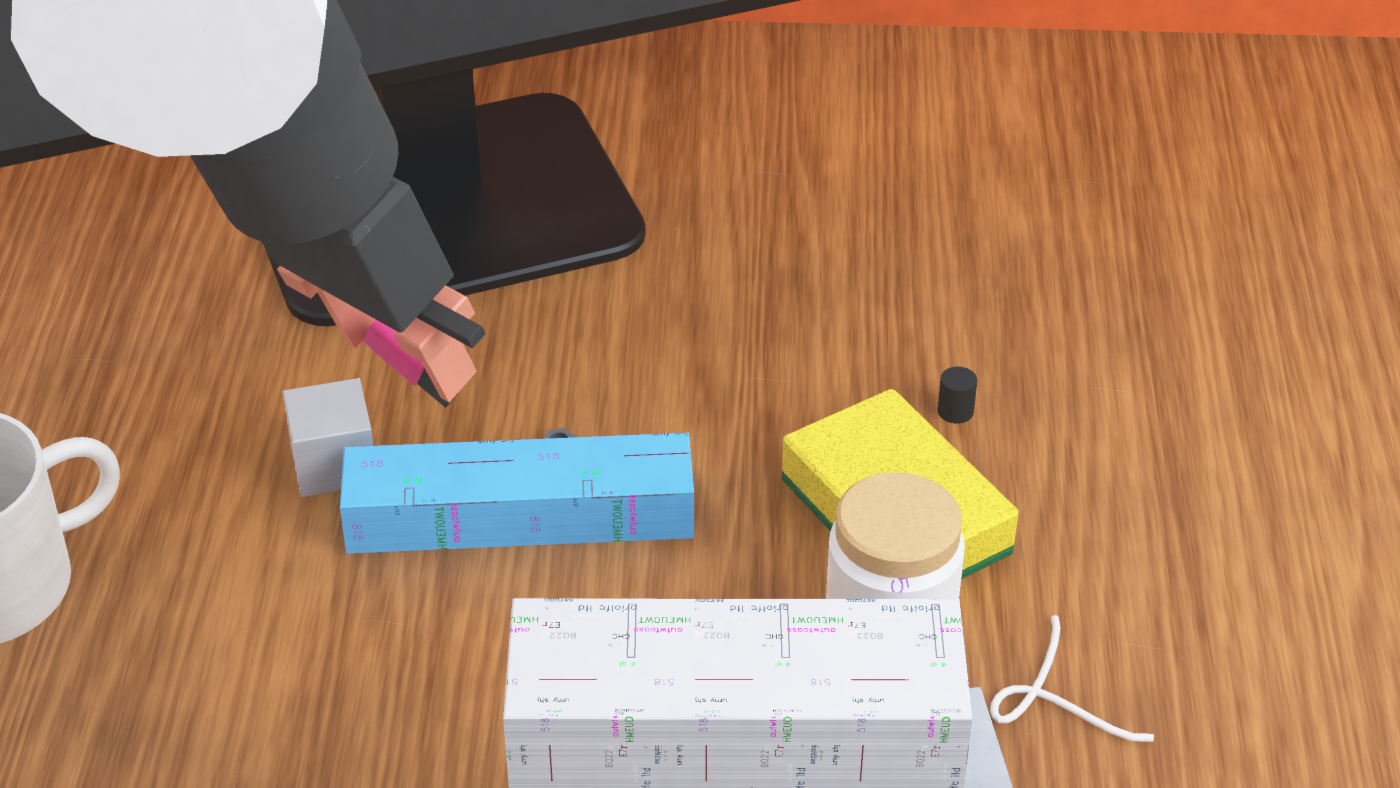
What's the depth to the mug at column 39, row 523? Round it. The mug at column 39, row 523 sits about 1.2 metres away.
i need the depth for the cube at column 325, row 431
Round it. The cube at column 325, row 431 sits about 1.3 metres away.
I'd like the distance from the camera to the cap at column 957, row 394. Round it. Around 1.3 metres.
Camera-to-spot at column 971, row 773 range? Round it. The depth is 1.1 metres.
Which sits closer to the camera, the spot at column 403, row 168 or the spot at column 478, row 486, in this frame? The spot at column 478, row 486 is closest.
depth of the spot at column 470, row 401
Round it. 1.3 metres or so.
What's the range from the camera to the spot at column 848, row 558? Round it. Estimated at 1.1 metres.
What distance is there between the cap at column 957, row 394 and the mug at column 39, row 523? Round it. roughly 0.5 metres
